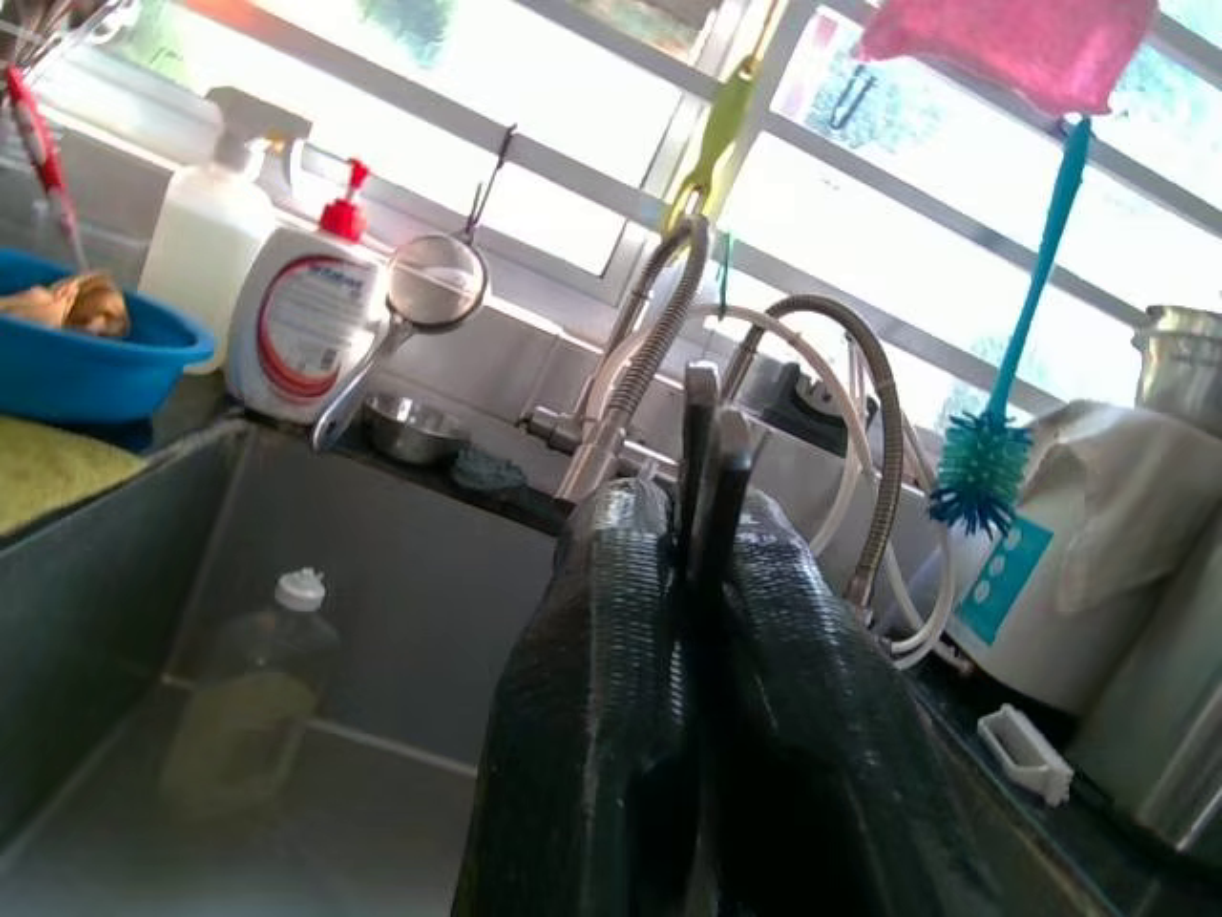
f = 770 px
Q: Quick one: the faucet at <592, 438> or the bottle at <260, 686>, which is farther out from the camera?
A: The bottle
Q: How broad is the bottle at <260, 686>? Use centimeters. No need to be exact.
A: Around 7 cm
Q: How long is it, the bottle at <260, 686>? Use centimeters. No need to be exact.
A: Around 17 cm
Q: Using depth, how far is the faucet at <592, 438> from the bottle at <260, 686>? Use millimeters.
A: Around 275 mm
